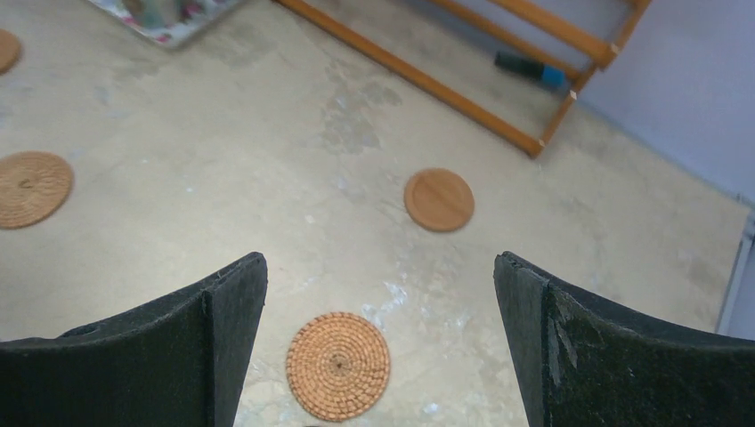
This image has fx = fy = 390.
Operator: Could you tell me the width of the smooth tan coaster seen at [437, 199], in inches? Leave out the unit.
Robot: 3.6
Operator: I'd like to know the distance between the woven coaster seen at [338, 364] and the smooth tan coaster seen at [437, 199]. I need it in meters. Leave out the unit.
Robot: 0.231
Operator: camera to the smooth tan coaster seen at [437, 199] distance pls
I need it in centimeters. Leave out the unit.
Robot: 49.7
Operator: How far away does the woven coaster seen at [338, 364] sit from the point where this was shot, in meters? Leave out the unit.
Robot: 0.404
